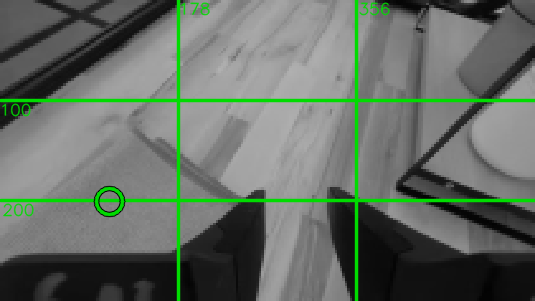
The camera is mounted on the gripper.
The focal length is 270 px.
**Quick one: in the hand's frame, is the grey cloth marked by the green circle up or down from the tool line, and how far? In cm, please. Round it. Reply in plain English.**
Just 6 cm down.

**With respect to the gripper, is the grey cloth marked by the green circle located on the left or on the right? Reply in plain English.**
Left, as far as I can tell.

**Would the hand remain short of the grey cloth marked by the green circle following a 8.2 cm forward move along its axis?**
yes

